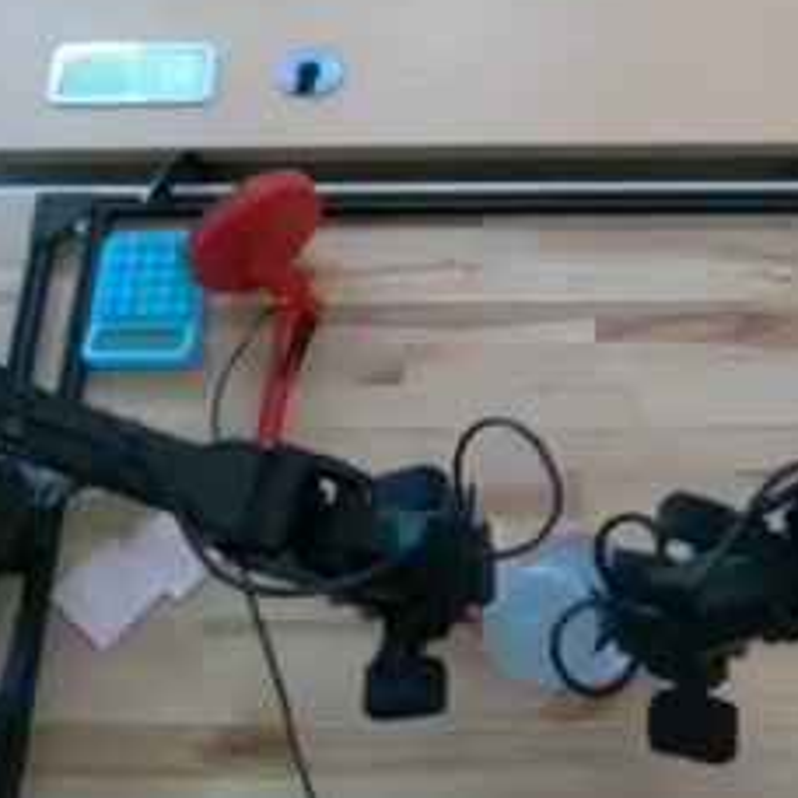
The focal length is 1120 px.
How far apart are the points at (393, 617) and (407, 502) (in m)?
0.090
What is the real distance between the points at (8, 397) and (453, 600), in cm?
29.3
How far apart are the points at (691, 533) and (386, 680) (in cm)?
24.0
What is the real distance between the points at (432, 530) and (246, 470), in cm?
11.9
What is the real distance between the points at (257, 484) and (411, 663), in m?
0.191
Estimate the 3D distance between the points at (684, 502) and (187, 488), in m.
0.355
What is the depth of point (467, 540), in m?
0.714
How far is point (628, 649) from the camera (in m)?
0.723
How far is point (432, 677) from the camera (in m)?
0.778
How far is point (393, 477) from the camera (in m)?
0.862
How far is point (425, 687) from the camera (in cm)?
77.3
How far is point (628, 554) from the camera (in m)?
0.752
